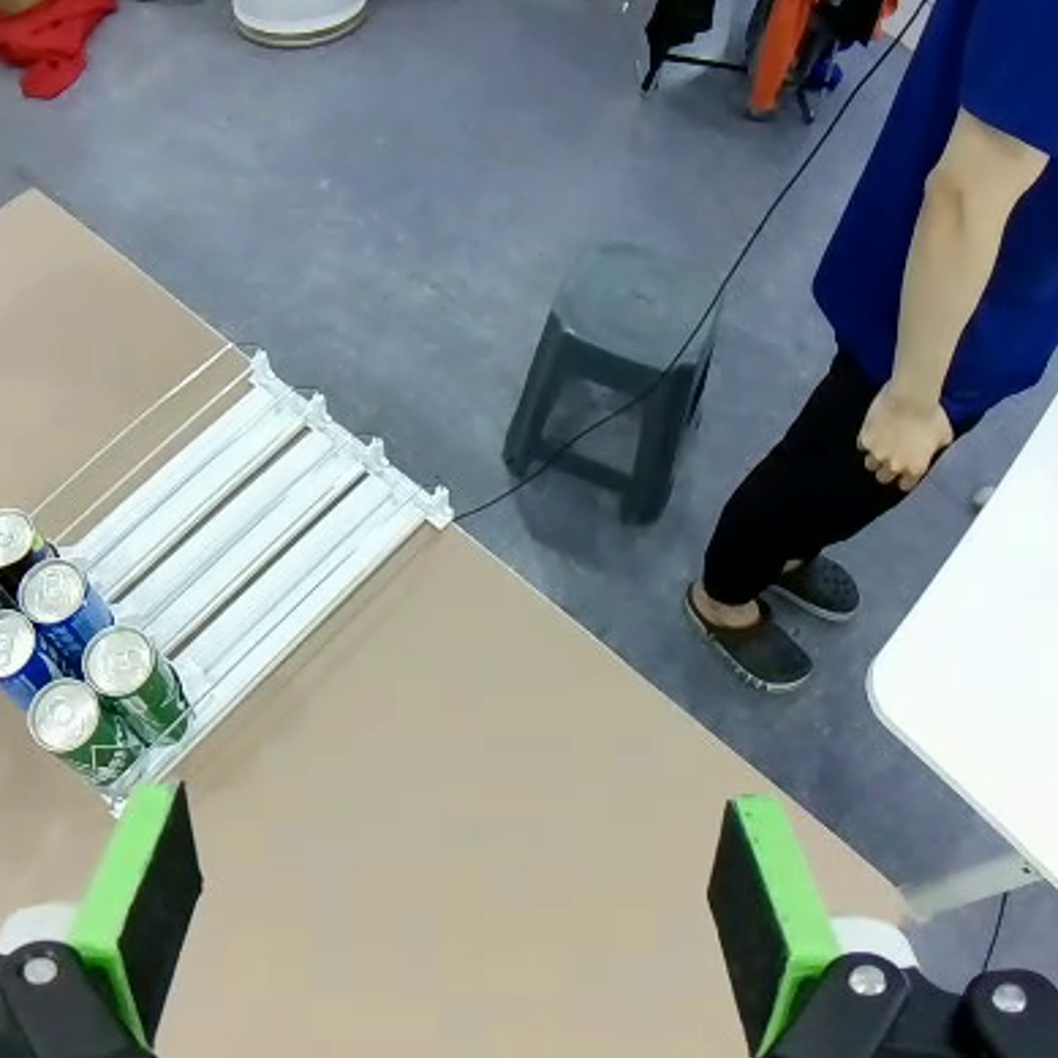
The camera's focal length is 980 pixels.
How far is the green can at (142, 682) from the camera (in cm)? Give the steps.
Physical size ≈ 5.2 cm
Endpoints: (113, 709), (168, 660)
Size in the image = sqrt((168 - 113)^2 + (709 - 660)^2) = 74 px
Depth = focal length * physical size / size in the image = 980 * 5.2 / 74 = 68.9 cm
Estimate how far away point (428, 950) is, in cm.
68.8
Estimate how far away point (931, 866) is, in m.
1.55
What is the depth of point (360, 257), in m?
2.16
